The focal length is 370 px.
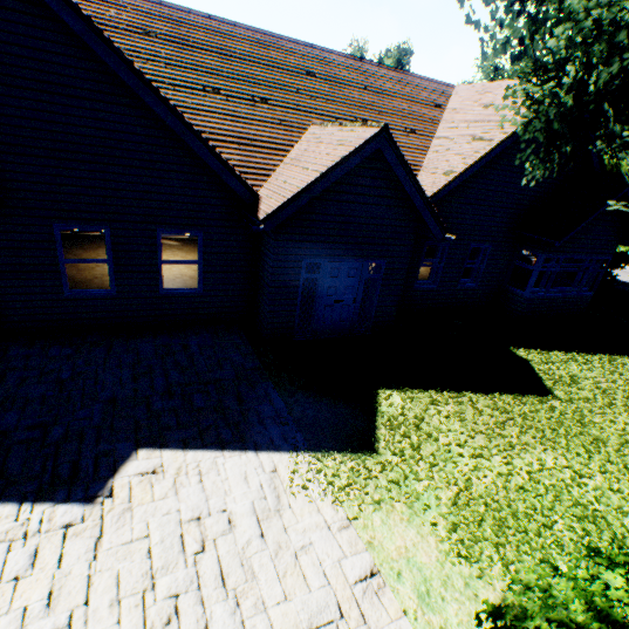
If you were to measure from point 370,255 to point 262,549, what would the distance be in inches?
296

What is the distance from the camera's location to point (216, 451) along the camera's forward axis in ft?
20.1

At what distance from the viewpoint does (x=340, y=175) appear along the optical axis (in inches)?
330

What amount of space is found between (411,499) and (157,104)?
338 inches

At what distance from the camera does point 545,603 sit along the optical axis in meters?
2.74

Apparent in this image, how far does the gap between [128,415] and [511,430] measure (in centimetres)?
760

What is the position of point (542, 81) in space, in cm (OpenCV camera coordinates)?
(512, -520, 870)

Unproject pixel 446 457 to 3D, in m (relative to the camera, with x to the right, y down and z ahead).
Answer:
(2.40, 2.60, 6.64)

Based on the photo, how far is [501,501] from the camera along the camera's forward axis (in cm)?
596

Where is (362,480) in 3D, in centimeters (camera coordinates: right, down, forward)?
(79, 273, 598)

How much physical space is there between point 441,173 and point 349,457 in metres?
9.08

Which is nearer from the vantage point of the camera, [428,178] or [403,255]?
[403,255]

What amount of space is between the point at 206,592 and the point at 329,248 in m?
7.49

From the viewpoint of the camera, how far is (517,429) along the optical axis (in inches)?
305

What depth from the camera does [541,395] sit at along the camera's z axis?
9.32 metres

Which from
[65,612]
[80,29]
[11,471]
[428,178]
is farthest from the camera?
[428,178]

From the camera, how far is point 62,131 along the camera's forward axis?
749 centimetres

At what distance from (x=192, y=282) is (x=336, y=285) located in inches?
224

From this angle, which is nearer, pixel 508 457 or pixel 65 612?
pixel 65 612

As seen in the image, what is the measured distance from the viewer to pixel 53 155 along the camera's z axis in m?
7.57

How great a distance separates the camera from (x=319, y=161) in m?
8.75

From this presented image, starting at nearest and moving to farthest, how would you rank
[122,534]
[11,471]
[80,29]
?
[122,534], [11,471], [80,29]

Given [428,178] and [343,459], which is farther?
[428,178]
